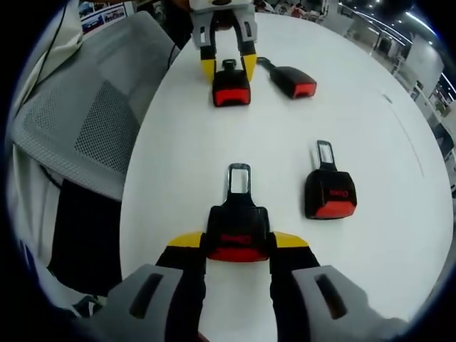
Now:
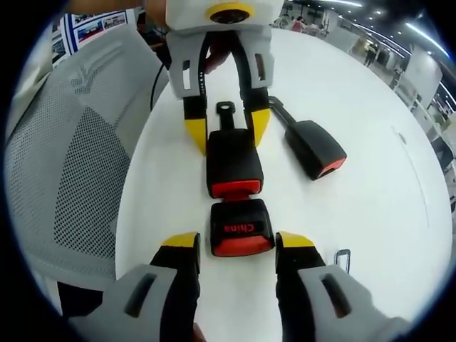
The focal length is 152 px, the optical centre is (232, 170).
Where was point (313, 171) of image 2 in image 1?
[289, 90]
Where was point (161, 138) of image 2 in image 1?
[177, 82]
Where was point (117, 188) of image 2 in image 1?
[131, 140]
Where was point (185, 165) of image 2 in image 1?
[197, 93]
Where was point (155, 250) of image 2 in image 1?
[170, 143]
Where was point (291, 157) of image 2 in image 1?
[274, 88]
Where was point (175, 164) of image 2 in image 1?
[189, 93]
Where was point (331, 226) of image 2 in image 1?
[311, 129]
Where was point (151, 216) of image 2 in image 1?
[169, 123]
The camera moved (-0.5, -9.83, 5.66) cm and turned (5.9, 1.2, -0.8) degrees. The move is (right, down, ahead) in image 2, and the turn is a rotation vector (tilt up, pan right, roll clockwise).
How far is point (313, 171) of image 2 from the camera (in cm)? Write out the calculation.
In image 1: (289, 90)
Lens distortion: too large to triangulate
Depth: about 14.9 cm
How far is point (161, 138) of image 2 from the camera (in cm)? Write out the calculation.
In image 1: (177, 82)
Lens distortion: too large to triangulate
Depth: about 20.0 cm
